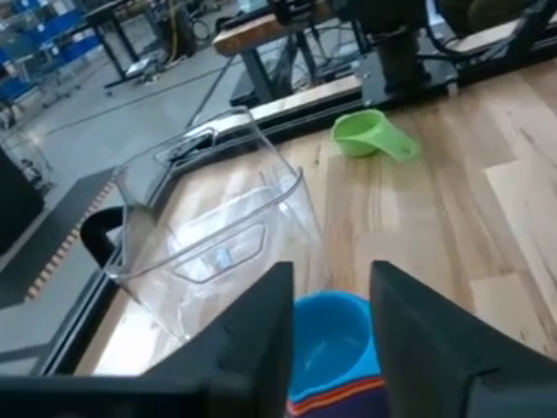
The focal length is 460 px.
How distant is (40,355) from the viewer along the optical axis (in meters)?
2.03

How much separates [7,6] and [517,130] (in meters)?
5.59

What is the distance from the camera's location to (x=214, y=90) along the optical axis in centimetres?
424.2

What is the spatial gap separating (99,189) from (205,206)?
3079mm

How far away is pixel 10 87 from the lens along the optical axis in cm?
473.5

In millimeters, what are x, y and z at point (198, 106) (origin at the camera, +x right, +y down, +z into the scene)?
(-689, -892, 4033)

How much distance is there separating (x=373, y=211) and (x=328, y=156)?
156 millimetres

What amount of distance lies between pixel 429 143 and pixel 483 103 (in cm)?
9.5

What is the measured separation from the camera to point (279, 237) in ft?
1.18

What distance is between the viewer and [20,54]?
4848 millimetres

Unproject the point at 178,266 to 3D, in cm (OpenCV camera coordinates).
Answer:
(-7.2, 4.1, 33.8)

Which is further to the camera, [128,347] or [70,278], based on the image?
[70,278]

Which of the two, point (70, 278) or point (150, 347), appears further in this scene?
point (70, 278)

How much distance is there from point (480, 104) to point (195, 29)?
5555mm

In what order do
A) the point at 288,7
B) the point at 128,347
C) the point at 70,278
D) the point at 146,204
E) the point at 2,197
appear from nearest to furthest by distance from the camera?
the point at 288,7 < the point at 128,347 < the point at 146,204 < the point at 70,278 < the point at 2,197

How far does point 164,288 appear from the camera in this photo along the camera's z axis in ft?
1.14

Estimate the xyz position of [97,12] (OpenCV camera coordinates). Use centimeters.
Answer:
(-196.1, -213.8, 503.8)

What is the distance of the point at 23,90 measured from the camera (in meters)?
4.84

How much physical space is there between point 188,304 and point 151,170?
1.100 ft

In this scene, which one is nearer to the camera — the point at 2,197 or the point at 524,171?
the point at 524,171

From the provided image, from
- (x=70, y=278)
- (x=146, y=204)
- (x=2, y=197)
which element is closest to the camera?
(x=146, y=204)

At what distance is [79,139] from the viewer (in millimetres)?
4767

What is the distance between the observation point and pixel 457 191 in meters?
0.44
